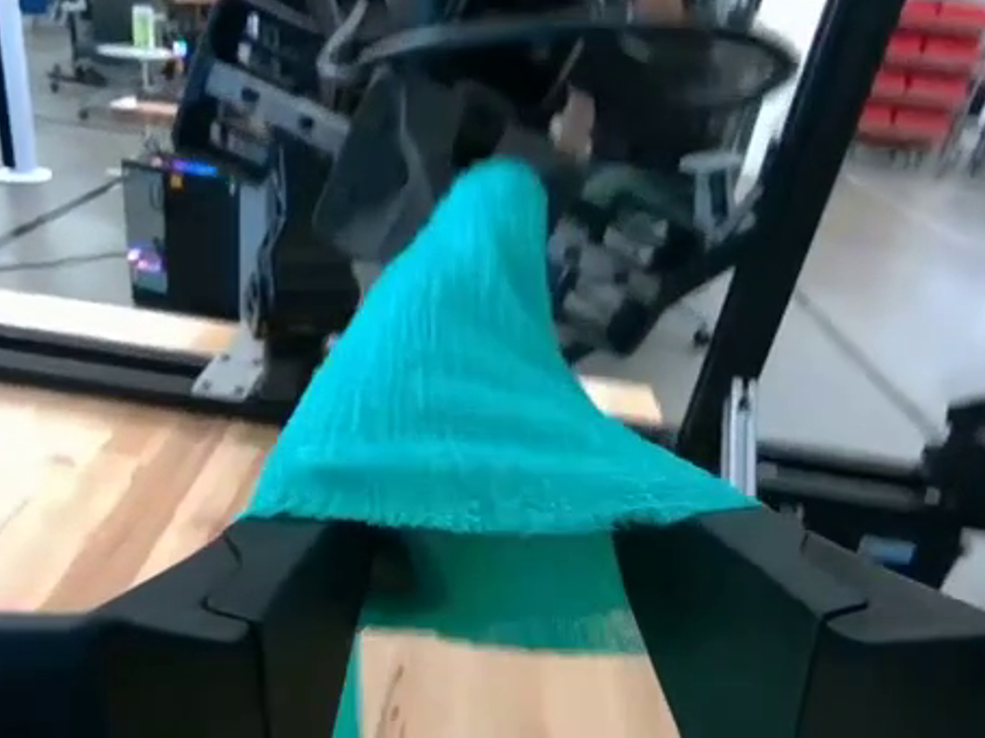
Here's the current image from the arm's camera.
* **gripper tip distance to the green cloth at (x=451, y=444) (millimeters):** 25
